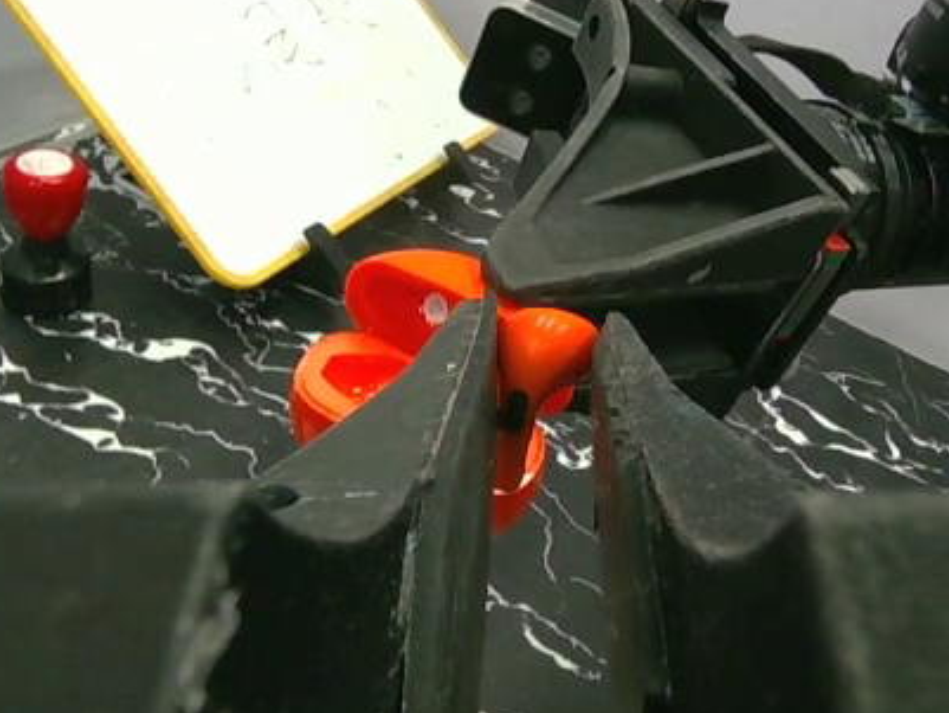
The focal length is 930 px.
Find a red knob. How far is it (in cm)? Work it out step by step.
Position in the image: (43, 183)
Endpoints: (32, 238), (50, 148)
Size in pixels = sqrt((50 - 32)^2 + (238 - 148)^2) = 92 px
Actual size ≈ 4.3 cm
Depth = focal length * actual size / size in pixels = 930 * 4.3 / 92 = 43.5 cm
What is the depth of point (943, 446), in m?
0.551
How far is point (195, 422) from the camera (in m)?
0.418
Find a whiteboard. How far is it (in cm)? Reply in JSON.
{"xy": [249, 48], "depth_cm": 54.2}
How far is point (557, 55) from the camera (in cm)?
30.2
